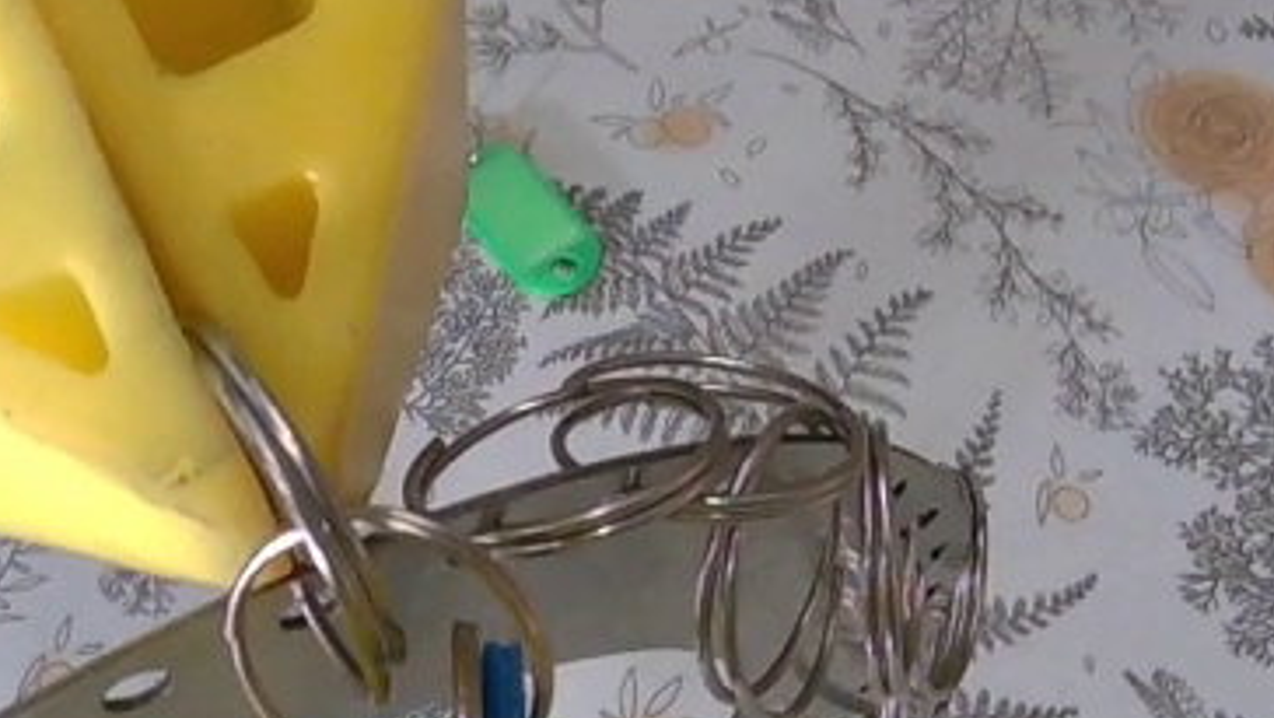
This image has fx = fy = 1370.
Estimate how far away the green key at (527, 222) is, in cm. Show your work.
True span ≈ 2.6 cm
Endpoints: (489, 261), (563, 187)
Span in pixels = √((563 − 489)² + (261 − 187)²) = 105 px
Distance from the camera = focal length × true span / span in pixels = 1370 × 2.6 / 105 = 33.9 cm
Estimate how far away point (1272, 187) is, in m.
0.320
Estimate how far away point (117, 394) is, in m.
0.068
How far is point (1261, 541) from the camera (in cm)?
26.7
